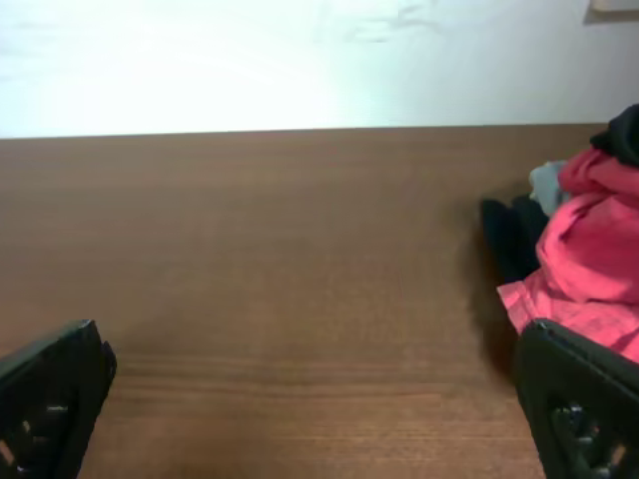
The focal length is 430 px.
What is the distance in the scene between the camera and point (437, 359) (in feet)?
0.97

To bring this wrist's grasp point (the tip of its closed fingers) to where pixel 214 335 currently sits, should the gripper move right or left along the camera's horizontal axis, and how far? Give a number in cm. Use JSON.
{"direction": "left", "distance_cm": 7.4}

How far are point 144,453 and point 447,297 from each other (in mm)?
237

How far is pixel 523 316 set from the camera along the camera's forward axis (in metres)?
0.28

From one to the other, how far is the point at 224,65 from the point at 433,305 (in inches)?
15.92

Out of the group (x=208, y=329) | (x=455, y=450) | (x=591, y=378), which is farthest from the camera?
(x=208, y=329)

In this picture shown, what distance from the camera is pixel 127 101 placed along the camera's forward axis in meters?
0.57

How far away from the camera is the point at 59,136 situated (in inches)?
23.65

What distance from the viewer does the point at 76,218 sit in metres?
0.44

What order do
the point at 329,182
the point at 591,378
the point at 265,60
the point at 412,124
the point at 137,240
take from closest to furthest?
1. the point at 591,378
2. the point at 137,240
3. the point at 329,182
4. the point at 265,60
5. the point at 412,124

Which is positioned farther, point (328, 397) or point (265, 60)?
point (265, 60)

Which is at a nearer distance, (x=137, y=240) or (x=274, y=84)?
(x=137, y=240)

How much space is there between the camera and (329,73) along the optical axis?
0.56 meters

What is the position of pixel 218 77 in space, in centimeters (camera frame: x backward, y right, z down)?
(-55.7, -13.1, -21.0)

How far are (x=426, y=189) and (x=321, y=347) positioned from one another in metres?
0.24

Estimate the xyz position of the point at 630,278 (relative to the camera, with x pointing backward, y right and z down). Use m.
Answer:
(-0.255, 0.182, 0.023)

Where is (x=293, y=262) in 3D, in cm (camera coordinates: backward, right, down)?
(-37.8, -2.3, 2.0)

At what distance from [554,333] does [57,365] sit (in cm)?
9.5

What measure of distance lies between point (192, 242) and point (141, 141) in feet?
0.86

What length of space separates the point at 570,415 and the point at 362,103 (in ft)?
1.79

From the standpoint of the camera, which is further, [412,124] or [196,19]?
[412,124]

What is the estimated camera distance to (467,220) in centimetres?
42.5

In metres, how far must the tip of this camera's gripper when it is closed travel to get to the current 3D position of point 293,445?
0.18

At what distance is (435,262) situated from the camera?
0.38 meters

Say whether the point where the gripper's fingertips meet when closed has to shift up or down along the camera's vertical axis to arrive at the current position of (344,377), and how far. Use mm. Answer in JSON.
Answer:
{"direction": "down", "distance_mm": 56}

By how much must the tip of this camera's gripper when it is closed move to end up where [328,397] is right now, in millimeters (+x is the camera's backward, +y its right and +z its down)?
(-179, 8, 65)

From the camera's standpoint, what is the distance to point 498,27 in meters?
0.53
